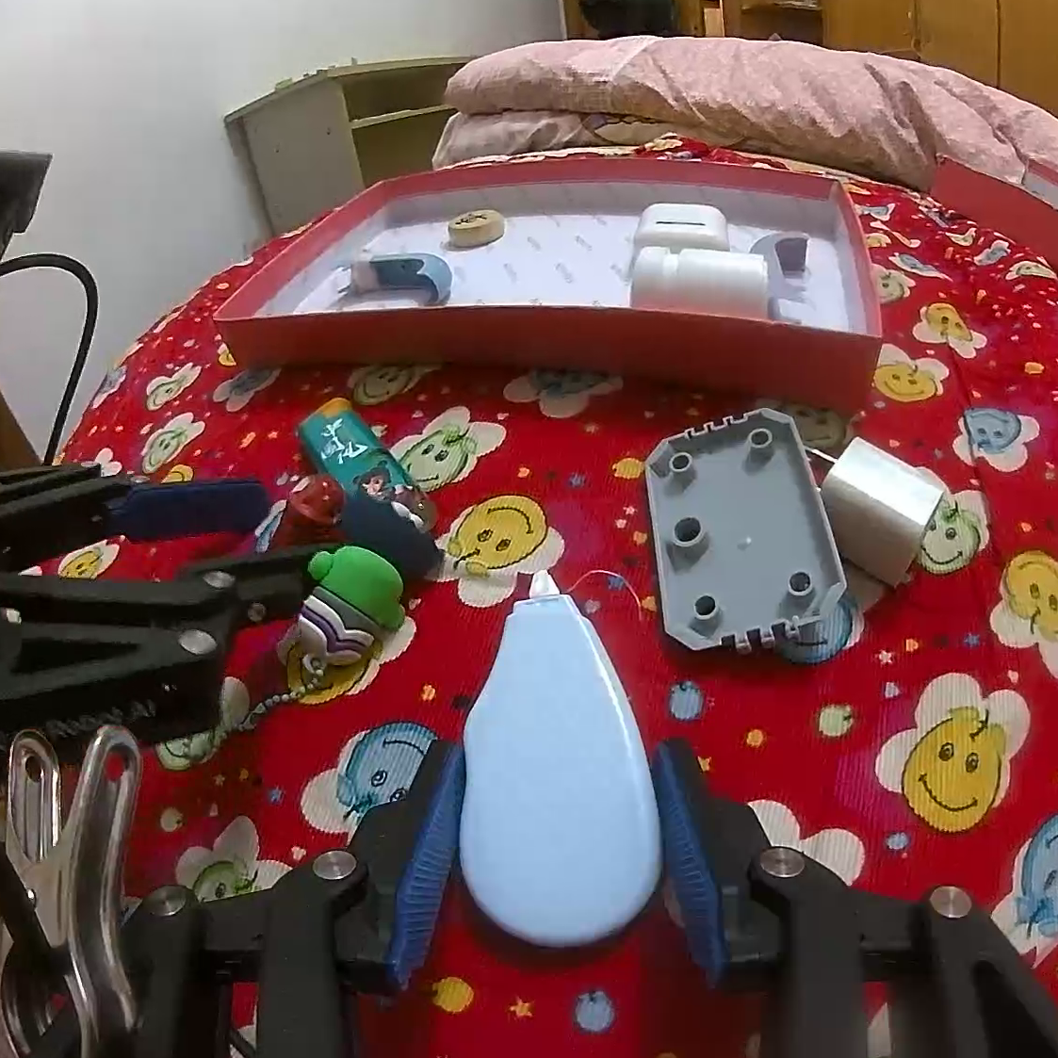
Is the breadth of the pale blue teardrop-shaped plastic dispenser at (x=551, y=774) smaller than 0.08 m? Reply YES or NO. YES.
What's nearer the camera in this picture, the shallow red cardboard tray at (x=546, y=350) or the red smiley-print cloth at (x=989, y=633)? red smiley-print cloth
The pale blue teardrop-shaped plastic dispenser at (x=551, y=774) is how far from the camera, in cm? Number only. 11.1
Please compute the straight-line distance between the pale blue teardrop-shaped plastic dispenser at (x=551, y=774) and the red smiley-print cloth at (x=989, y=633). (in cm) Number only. 11.4
